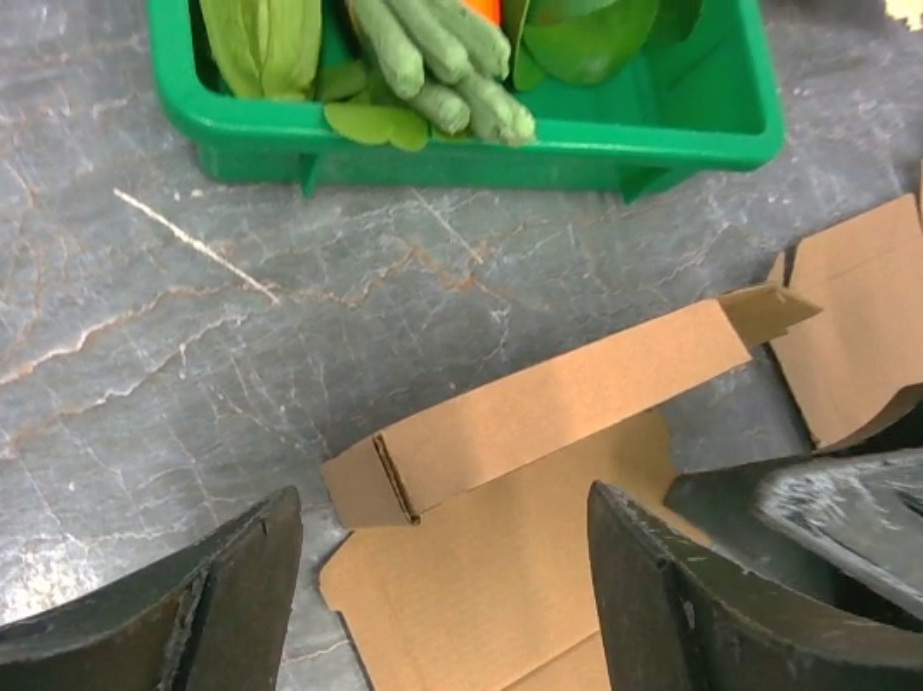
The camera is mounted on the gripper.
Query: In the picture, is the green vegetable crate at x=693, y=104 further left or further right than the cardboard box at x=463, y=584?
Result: right
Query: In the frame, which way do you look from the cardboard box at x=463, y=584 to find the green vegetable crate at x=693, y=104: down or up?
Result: up
